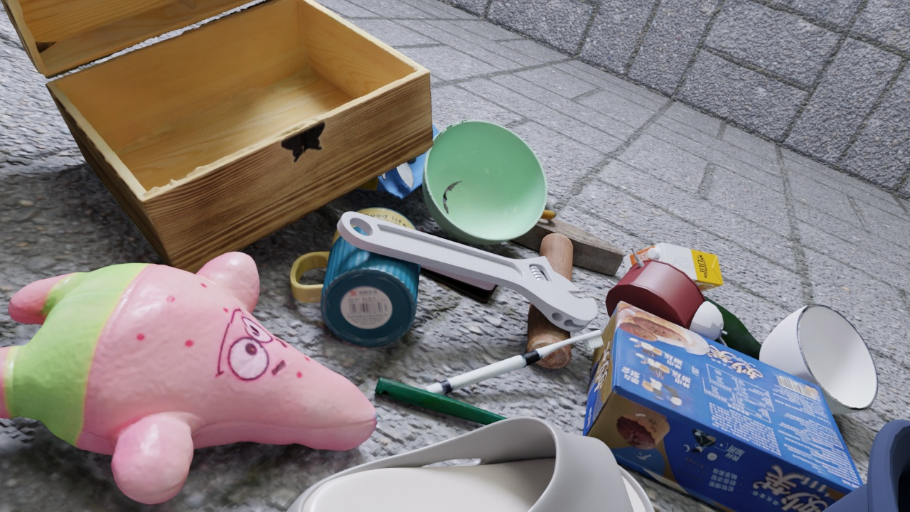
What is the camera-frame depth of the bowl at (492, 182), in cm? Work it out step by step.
Edge pixels: (422, 186), (547, 186)
True size across the line of sight ≈ 14.6 cm
Size in pixels = 547 − 422 = 125 px
Focal length ≈ 650 px
Depth = focal length × true size / size in pixels = 650 × 14.6 / 125 = 75.9 cm
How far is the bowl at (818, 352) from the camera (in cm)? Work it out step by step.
Edge pixels: (773, 328), (873, 402)
True size across the line of sight ≈ 13.2 cm
Size in pixels = √((873 − 773)² + (402 − 328)²) = 124 px
Depth = focal length × true size / size in pixels = 650 × 13.2 / 124 = 69.2 cm
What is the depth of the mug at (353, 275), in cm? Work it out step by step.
Edge pixels: (364, 208), (364, 347)
True size across the line of sight ≈ 12.1 cm
Size in pixels = 347 − 208 = 139 px
Depth = focal length × true size / size in pixels = 650 × 12.1 / 139 = 56.6 cm
